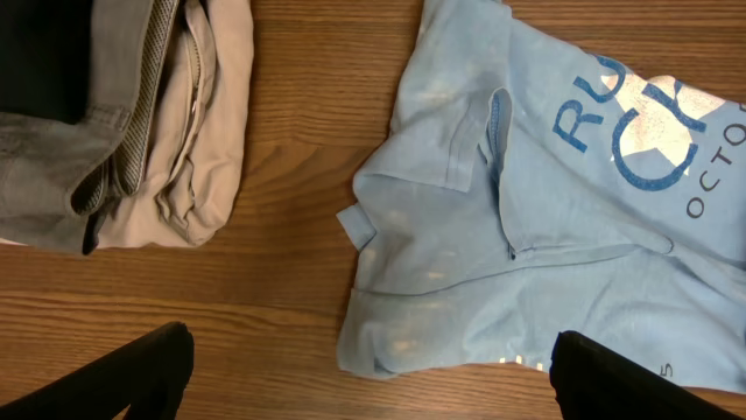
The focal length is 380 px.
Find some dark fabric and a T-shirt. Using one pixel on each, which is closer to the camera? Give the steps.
Dark fabric: pixel (44, 25), depth ≈ 16.8 cm
T-shirt: pixel (544, 222), depth ≈ 25.1 cm
Comparison: 16.8 < 25.1
Closer: dark fabric
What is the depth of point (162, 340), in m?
0.08
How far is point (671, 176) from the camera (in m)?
0.26
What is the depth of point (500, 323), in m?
0.26
